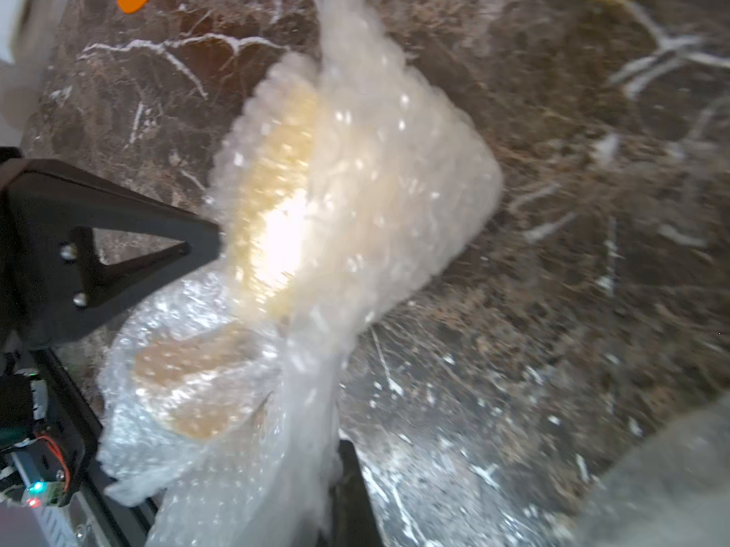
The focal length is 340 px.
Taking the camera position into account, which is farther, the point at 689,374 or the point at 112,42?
the point at 112,42

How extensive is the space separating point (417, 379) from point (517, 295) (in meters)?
0.067

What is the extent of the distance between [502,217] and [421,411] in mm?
106

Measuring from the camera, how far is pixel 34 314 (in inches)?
4.83

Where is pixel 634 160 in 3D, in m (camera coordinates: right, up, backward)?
(0.122, 0.048, -0.169)

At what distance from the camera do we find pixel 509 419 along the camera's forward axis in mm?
179

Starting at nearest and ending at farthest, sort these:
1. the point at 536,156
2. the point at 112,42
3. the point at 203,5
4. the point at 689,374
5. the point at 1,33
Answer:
1. the point at 1,33
2. the point at 689,374
3. the point at 536,156
4. the point at 203,5
5. the point at 112,42

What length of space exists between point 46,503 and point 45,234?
30.3 cm

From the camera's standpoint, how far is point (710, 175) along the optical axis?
0.525 ft

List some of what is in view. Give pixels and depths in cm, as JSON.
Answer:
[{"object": "small circuit board", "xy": [44, 486], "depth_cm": 28.2}]

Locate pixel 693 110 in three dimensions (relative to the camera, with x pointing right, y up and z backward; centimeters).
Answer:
(14.1, 6.6, -16.4)

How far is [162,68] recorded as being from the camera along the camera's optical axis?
0.299 m

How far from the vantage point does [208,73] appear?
0.276 m

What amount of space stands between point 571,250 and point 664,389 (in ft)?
0.212

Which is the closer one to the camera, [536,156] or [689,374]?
[689,374]

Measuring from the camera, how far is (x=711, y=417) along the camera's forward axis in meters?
0.154

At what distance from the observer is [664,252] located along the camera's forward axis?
0.164 metres

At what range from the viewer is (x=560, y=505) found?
169 millimetres
